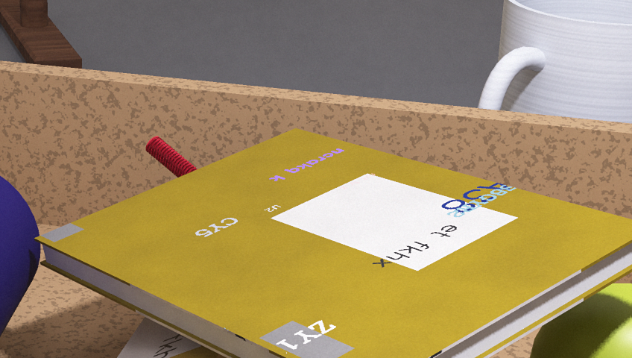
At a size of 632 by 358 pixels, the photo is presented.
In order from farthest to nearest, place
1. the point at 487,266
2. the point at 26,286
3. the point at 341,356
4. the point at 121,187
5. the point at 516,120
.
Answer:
the point at 121,187 → the point at 516,120 → the point at 26,286 → the point at 487,266 → the point at 341,356

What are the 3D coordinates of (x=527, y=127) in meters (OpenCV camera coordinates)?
(0.089, -0.022, 0.582)

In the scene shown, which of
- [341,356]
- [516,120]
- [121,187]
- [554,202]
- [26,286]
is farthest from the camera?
[121,187]

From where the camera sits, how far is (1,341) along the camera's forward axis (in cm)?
53.1

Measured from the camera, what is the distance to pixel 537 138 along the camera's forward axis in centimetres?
58.3

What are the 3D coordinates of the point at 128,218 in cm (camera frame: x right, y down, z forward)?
(-6.7, 1.4, 49.4)

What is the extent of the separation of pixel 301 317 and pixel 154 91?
22.8cm

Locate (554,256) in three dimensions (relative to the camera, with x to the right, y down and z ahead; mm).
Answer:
(71, 23, 416)

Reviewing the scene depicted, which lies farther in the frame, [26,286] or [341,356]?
[26,286]

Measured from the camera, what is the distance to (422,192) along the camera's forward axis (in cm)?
47.6

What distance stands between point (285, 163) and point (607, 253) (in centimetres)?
15.0

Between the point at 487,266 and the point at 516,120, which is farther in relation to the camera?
the point at 516,120

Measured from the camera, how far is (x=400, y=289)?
411 millimetres

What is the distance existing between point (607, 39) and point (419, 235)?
7.97 inches

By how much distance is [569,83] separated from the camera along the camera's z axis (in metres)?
0.617

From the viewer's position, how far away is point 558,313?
0.403 metres

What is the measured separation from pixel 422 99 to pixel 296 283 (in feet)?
1.468

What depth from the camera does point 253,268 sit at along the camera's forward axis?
17.32 inches

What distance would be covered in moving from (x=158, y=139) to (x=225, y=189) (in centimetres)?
6.3

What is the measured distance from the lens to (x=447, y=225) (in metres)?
0.448

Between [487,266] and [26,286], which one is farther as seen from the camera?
[26,286]

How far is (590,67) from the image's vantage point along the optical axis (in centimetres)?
61.1

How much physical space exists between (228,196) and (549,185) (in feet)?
0.520
